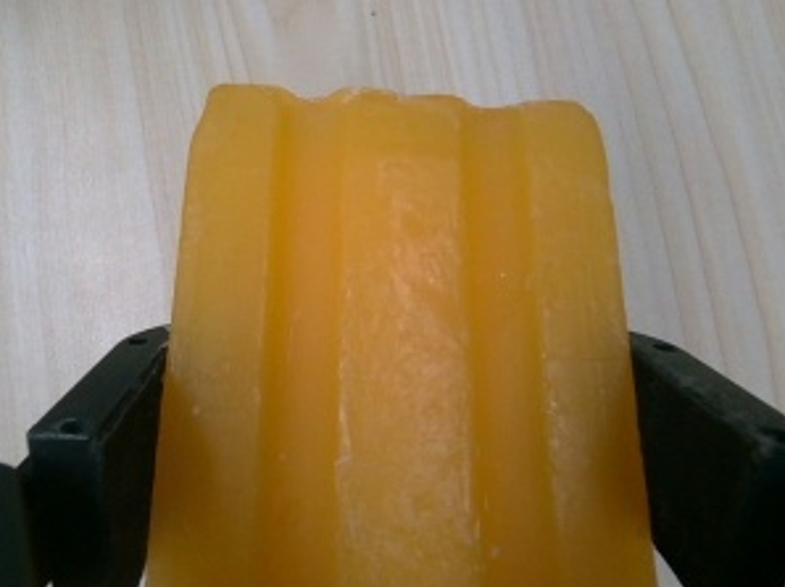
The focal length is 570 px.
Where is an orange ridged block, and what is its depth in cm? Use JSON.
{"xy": [401, 480], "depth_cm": 7.4}
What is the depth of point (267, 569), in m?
0.07
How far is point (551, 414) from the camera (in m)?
0.08
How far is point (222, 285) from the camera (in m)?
0.08
